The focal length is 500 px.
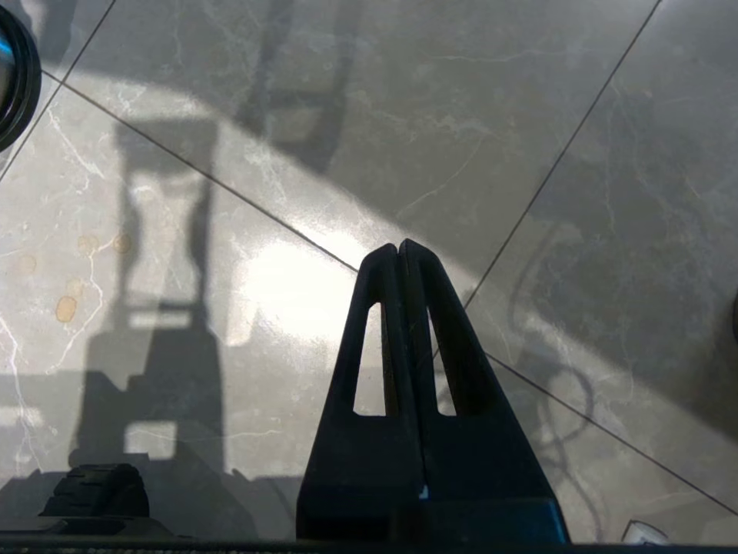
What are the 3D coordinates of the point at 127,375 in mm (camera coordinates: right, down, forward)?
(-306, 125, 617)

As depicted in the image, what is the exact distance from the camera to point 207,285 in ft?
2.029

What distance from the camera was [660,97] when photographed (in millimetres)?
610

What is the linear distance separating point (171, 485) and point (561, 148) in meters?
0.641

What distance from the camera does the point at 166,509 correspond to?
60.9 cm

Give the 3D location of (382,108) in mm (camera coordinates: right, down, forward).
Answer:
(16, -210, 620)

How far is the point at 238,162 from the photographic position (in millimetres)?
623

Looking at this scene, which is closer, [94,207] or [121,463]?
[121,463]

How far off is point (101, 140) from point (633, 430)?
29.75 inches

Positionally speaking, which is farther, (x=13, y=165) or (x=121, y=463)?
(x=13, y=165)

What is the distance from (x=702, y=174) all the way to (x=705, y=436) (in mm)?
317

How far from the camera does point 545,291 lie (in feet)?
1.984

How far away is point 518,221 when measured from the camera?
2.000 ft

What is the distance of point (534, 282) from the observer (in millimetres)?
606

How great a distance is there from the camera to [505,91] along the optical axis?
0.616m

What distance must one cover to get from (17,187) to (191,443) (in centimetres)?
40.2

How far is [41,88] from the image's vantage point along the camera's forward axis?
24.86 inches

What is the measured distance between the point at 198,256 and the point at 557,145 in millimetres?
468

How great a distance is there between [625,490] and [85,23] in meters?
0.898

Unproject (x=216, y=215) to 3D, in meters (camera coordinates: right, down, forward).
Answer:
(-0.193, -0.078, 0.621)
